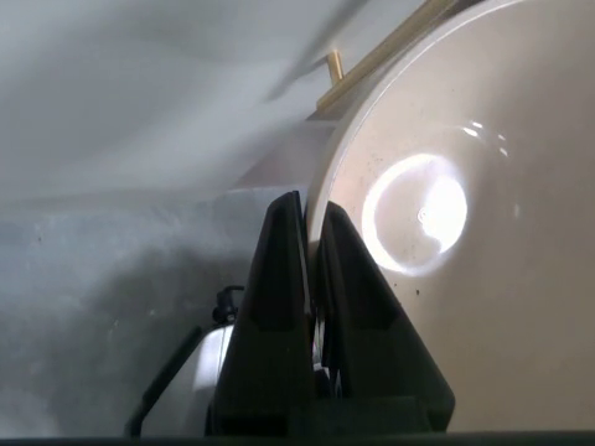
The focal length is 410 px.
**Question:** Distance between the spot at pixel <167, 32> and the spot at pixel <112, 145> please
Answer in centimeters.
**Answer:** It's about 17.0 centimeters.

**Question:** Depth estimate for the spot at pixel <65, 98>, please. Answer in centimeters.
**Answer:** It's 24.6 centimeters away.

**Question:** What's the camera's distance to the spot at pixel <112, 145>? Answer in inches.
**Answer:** Maybe 13.5 inches.

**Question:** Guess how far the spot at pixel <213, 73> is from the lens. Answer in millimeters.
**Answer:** Depth: 259 millimeters.

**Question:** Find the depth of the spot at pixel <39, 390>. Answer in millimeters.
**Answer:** It's 662 millimeters away.

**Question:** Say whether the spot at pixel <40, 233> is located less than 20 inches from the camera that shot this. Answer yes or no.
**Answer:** No.

